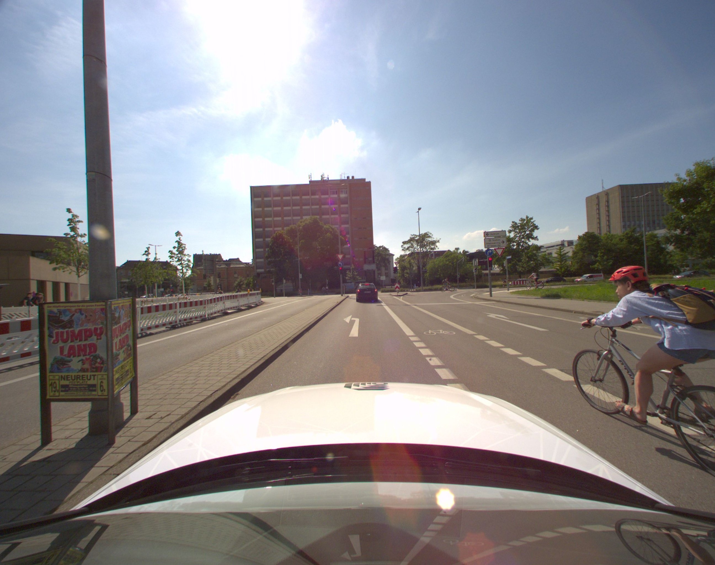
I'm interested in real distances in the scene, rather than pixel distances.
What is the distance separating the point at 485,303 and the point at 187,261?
2142cm

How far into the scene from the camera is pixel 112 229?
2.76 meters

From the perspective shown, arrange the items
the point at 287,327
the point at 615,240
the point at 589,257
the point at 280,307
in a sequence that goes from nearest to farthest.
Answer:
1. the point at 287,327
2. the point at 280,307
3. the point at 589,257
4. the point at 615,240

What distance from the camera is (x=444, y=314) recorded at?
11841mm

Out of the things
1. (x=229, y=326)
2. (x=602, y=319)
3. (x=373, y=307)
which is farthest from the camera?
(x=373, y=307)

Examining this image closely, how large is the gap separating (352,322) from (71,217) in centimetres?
1554

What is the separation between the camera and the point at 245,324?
10.8m

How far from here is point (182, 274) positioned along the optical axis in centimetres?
1982

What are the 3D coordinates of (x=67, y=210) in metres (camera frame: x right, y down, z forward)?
(-14.90, -3.50, 13.51)

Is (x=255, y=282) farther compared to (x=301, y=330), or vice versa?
(x=255, y=282)

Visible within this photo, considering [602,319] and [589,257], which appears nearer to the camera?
[602,319]

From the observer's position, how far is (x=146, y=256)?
2301 centimetres

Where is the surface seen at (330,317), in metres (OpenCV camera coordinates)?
(-1.43, 1.57, 11.78)

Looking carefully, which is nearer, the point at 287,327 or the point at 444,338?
the point at 444,338

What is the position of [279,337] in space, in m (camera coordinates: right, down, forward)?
(-2.13, 1.42, 6.85)

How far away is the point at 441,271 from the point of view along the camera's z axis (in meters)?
58.8

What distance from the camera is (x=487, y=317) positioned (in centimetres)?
1063

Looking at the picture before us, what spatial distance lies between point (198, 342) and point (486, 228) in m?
21.2

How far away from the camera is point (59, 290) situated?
24517 millimetres

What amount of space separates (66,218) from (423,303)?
20.1 m

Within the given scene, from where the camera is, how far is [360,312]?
1375 centimetres

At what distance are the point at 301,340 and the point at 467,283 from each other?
60038 millimetres

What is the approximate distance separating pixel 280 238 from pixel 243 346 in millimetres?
63783
